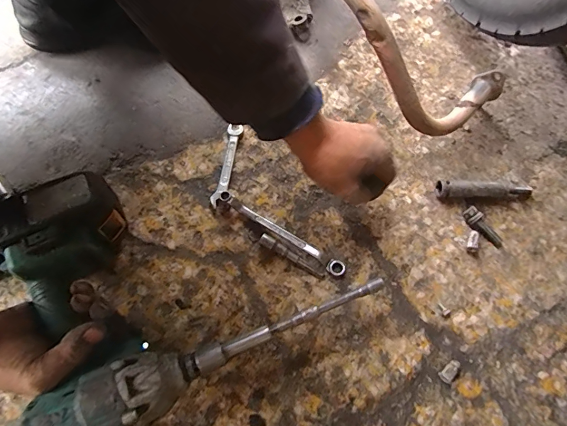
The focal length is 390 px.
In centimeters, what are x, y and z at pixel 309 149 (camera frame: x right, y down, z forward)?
(2.4, -6.0, 36.5)

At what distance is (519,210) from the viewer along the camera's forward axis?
0.480 metres

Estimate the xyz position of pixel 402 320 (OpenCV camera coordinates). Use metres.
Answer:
(0.131, 0.118, 0.428)

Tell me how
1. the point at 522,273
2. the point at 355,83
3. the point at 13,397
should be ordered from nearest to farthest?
the point at 13,397 → the point at 522,273 → the point at 355,83

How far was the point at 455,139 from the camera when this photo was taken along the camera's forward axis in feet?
1.689

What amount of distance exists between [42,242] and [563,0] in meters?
0.570

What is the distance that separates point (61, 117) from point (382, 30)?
40.8 centimetres

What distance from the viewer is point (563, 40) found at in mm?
435

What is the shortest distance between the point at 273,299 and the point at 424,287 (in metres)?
0.172

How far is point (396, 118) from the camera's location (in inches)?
20.54

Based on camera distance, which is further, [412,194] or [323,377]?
[412,194]

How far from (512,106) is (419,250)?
10.30 inches

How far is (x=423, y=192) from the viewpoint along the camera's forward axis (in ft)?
1.588

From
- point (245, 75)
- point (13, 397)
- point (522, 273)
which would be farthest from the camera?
point (522, 273)

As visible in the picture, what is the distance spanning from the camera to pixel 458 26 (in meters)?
0.588

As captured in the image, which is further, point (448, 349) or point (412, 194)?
point (412, 194)

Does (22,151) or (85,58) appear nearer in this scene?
(22,151)

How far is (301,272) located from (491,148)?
303 mm

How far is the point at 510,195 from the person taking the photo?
484 mm

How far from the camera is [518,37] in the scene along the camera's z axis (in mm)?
472

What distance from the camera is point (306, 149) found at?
366 mm

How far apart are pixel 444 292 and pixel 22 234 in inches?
17.23

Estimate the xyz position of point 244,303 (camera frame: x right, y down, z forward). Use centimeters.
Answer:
(-4.3, 9.9, 42.7)
